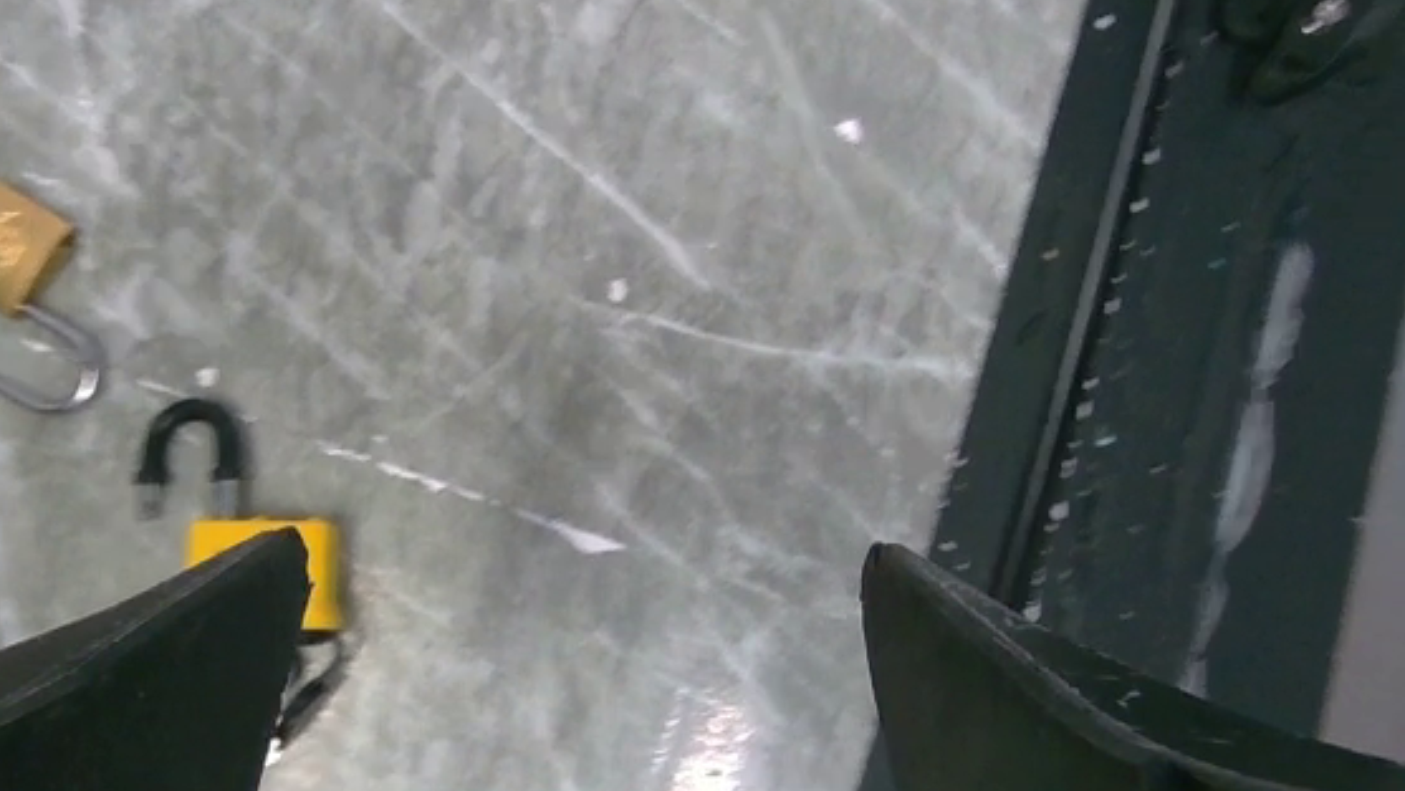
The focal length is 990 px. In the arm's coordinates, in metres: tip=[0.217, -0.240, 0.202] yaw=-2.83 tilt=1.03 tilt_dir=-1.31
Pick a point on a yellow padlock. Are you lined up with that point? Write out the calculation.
Yellow padlock: at (228, 483)
Where the gripper would land, going straight down: (562, 579)
Gap right in the picture ≈ -0.109 m
Gap up in the picture ≈ 0.030 m
Picture right, in the arm's axes = (cos(yaw), sin(yaw)) = (cos(-2.83), sin(-2.83)) = (-0.952, -0.307)
Picture up, in the arm's axes = (-sin(yaw), cos(yaw)) = (0.307, -0.952)
Move = gap right × picture right + gap up × picture up = -0.109 × (-0.952, -0.307) + 0.030 × (0.307, -0.952) = (0.113, 0.005) m
Target = tip + move = (0.217, -0.240) + (0.113, 0.005) = (0.330, -0.235) m
Distance to move = √(0.113² + 0.005²) = 0.113 m
Lined up (within 0.02 m)? 0.113 ≥ 0.02, so no
